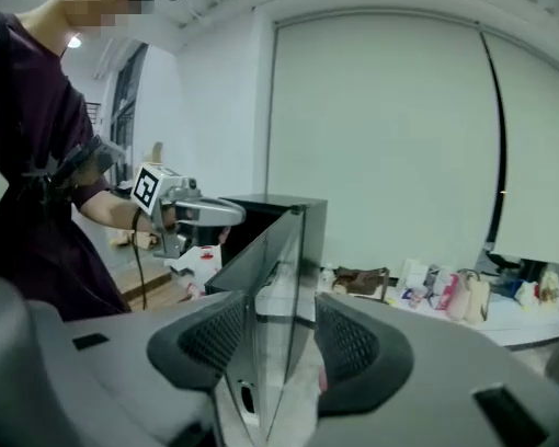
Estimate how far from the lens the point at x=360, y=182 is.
101.8 cm
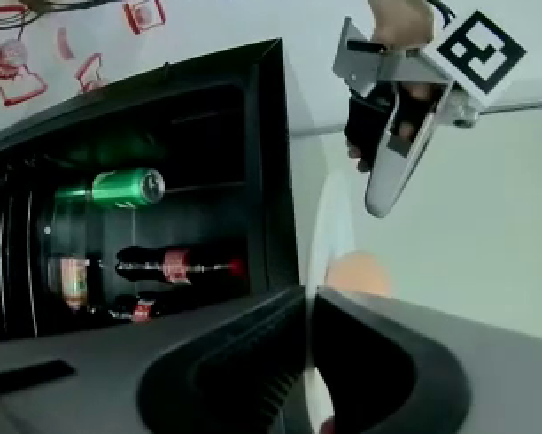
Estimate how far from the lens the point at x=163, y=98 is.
22.5 cm
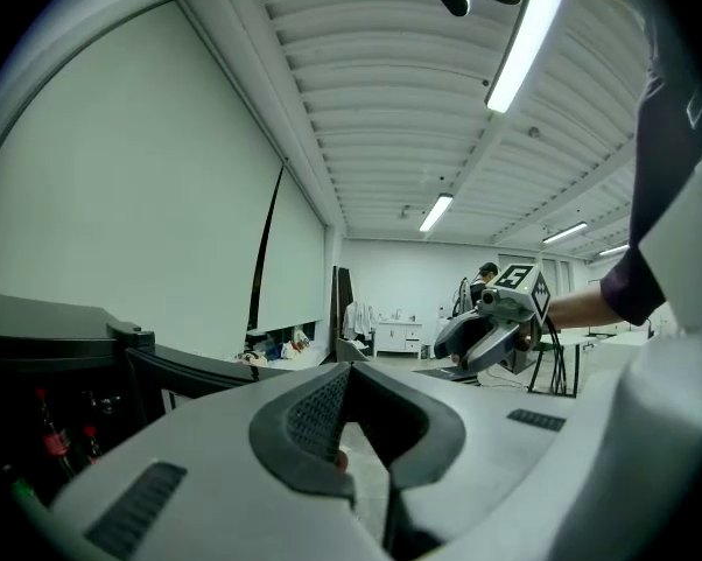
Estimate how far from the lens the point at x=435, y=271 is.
391.1 cm
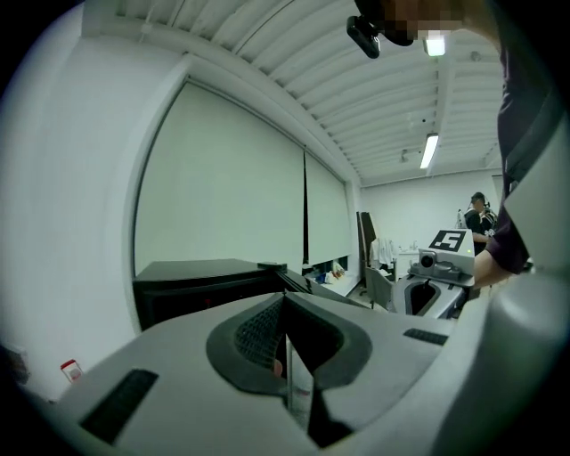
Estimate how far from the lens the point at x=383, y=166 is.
273.0 cm
